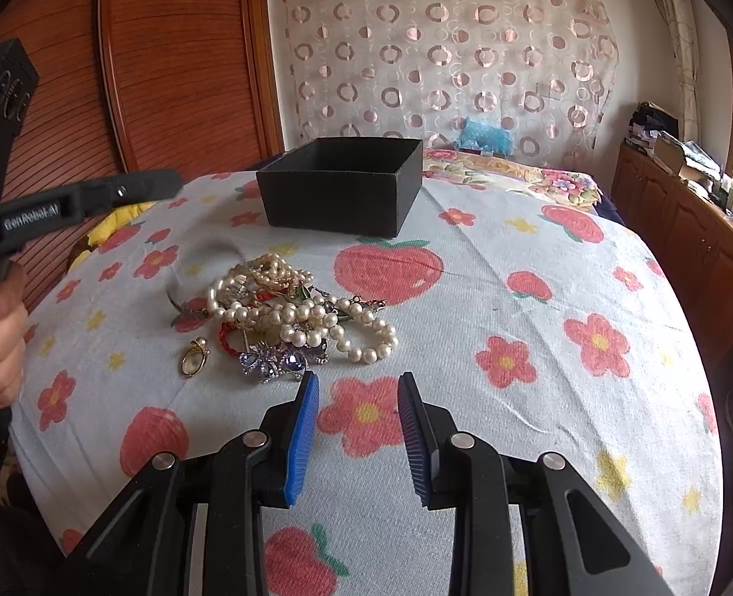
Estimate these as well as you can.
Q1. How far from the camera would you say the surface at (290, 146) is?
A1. 2.21 m

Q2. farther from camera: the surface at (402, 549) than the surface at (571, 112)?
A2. Nope

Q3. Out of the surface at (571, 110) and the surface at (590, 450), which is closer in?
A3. The surface at (590, 450)

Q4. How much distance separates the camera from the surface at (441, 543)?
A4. 0.09 m

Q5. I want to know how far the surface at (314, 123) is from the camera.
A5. 2.04 m

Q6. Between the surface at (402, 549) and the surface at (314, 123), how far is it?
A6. 2.44 m

